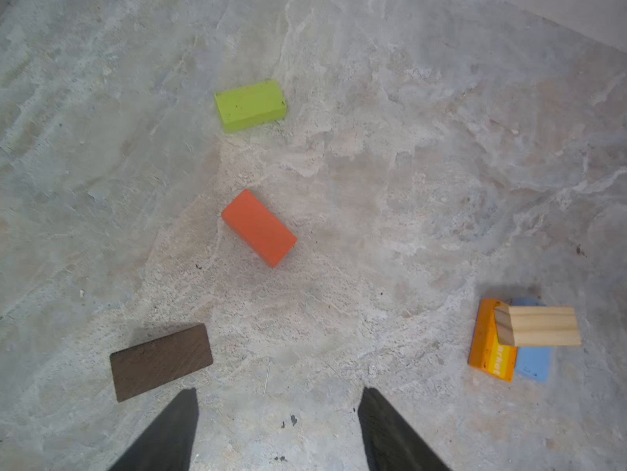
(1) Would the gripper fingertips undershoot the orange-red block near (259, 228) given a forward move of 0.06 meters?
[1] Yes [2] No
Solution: [1] Yes
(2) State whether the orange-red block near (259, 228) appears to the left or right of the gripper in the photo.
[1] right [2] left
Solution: [2] left
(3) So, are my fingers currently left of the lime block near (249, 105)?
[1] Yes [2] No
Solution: [2] No
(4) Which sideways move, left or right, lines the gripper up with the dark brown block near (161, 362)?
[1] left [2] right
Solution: [1] left
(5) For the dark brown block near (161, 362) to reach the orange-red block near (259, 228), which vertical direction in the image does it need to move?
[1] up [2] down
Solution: [1] up
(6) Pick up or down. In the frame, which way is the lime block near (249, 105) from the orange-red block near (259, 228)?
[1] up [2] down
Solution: [1] up
